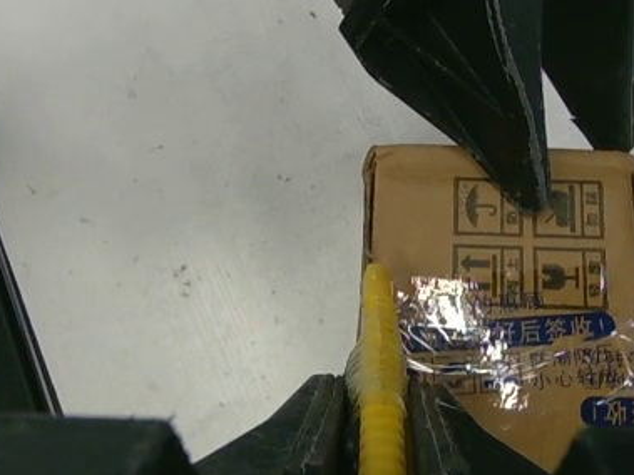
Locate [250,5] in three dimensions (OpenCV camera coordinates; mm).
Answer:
(-50, -173, 483)

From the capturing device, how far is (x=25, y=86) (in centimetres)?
51.8

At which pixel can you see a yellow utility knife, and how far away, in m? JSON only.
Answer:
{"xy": [383, 444], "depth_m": 0.110}

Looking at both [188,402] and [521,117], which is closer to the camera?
[521,117]

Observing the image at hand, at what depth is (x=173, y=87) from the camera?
0.492 meters

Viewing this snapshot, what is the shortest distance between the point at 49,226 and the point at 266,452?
46.0 centimetres

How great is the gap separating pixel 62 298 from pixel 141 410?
100 mm

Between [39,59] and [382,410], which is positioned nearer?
[382,410]

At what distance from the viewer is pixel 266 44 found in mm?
479

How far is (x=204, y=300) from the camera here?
480 millimetres

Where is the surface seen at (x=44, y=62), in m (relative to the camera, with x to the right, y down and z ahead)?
(-0.210, -0.135, 0.515)

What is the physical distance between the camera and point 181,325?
0.483 m

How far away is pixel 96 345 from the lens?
0.496 metres

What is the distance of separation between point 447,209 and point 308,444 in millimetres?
128

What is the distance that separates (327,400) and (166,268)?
38.6 centimetres

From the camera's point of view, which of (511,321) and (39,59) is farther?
(39,59)

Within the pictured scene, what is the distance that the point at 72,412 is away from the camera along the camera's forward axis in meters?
0.498

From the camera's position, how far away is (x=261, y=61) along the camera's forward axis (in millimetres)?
479
